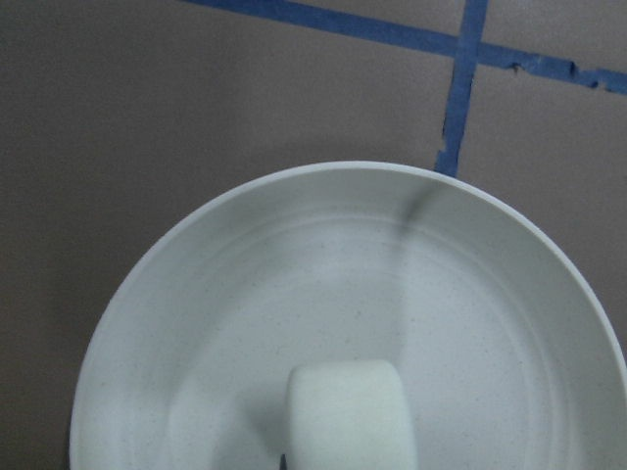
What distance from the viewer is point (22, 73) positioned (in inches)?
7.65

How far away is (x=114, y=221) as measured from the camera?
19.2 centimetres

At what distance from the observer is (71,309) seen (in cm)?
18.9

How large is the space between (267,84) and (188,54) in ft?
0.121

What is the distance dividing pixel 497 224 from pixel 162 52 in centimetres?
15.7

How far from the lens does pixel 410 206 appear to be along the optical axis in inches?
7.12

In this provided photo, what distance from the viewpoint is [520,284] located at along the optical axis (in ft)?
0.605

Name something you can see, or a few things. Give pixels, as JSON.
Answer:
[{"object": "bun", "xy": [348, 411]}]

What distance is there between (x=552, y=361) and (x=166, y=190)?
0.175 metres

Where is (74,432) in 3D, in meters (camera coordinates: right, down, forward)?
(-0.085, 0.069, 0.161)

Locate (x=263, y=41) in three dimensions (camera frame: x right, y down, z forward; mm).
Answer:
(-22, -86, 199)

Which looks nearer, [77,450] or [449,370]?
[77,450]

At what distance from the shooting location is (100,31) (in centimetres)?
19.7

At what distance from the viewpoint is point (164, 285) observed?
0.564 ft

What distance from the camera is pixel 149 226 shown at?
0.193 meters

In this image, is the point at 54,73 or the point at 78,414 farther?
the point at 54,73

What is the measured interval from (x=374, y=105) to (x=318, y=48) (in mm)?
35
